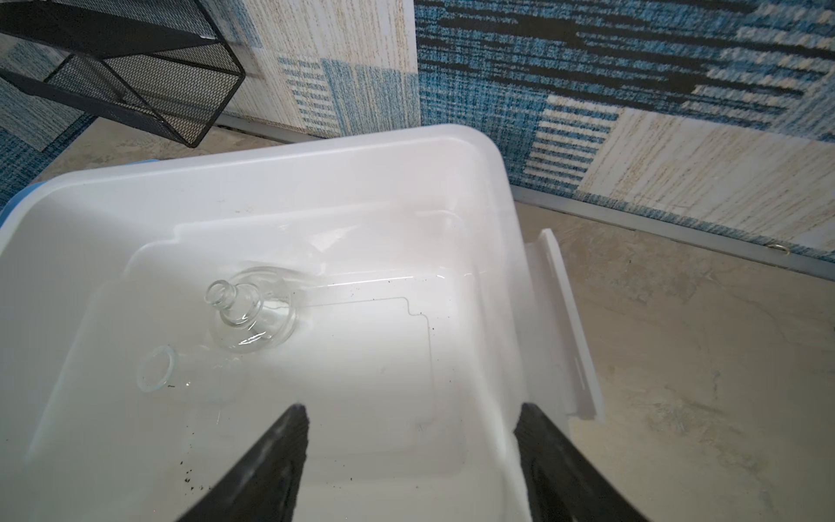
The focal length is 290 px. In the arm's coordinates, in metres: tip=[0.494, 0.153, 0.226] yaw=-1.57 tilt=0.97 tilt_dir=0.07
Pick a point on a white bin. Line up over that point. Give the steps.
White bin: at (439, 334)
Where the gripper would land: (431, 429)
Gap right in the picture: about 0.011 m
Gap up in the picture: about 0.080 m
Picture right, in the arm's axes = (cos(yaw), sin(yaw)) = (cos(-1.57), sin(-1.57)) = (0.001, -1.000)
Picture up, in the arm's axes = (-sin(yaw), cos(yaw)) = (1.000, 0.001)
Move = gap right * picture right + gap up * picture up = 0.011 * (0.001, -1.000) + 0.080 * (1.000, 0.001) = (0.080, -0.011) m
Goal = tip + move = (0.494, 0.153) + (0.080, -0.011) = (0.574, 0.142) m
Length of the move = sqrt(0.080^2 + (-0.011)^2) = 0.081 m
Lined up to begin with (within 0.02 m)? 0.081 >= 0.02, so no
